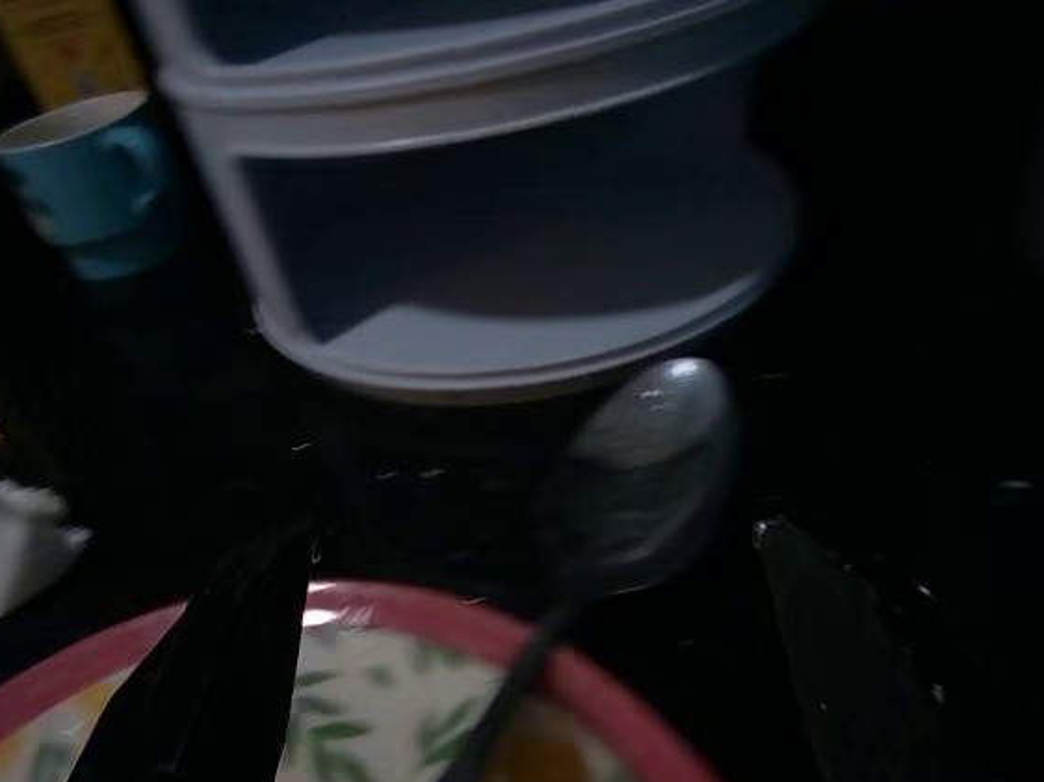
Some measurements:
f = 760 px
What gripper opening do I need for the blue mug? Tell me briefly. 8.0 cm or so.
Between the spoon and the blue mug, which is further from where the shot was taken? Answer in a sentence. The blue mug is further.
